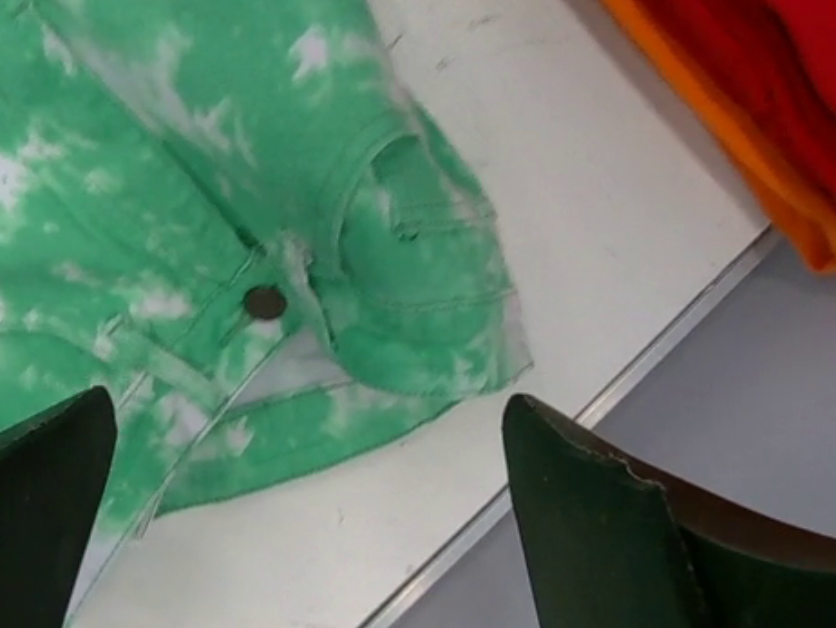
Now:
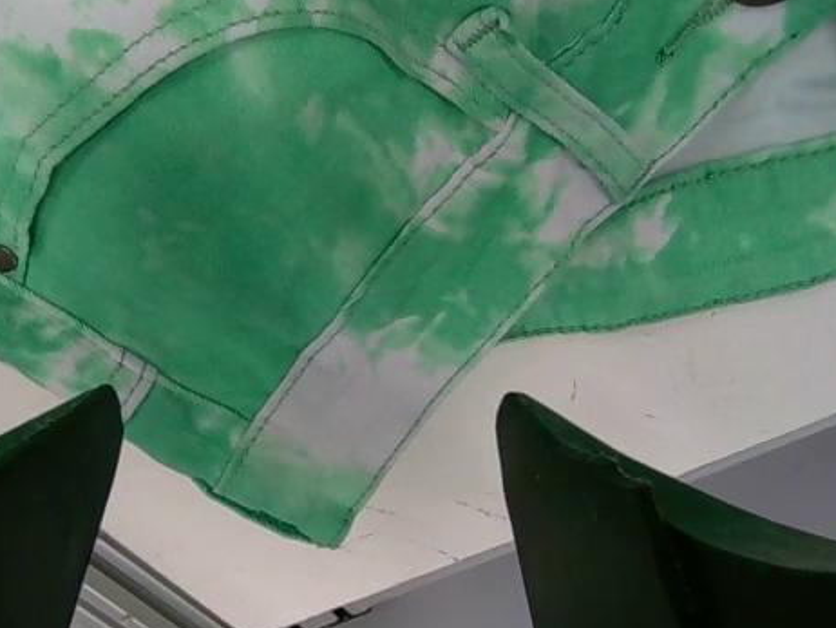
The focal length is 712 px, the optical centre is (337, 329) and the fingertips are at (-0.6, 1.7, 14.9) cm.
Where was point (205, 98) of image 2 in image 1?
out of view
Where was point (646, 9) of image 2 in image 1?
[208, 322]
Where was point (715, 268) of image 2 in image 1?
[279, 458]
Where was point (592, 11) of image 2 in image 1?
[179, 323]
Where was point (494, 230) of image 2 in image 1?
[141, 440]
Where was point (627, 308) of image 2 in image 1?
[232, 485]
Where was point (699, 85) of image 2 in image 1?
[245, 358]
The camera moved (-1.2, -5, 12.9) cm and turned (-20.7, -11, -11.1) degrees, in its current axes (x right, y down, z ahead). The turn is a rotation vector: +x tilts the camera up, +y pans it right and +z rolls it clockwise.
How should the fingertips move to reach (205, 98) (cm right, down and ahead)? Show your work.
In image 1: out of view, so can't triangulate
Estimated depth: about 15.7 cm
Right of the camera = (x - centre x) * depth / focal length = (205 - 337) * 15.7 / 712 = -2.9 cm
Down from the camera = (y - centre y) * depth / focal length = (98 - 329) * 15.7 / 712 = -5.1 cm
Offset = (right, down, depth) - fingertips = (-2.9, -5.1, 15.7) - (-0.6, 1.7, 14.9) = (-2.3, -6.8, 0.8) cm
If I closed now, would that point be between the fingertips? no
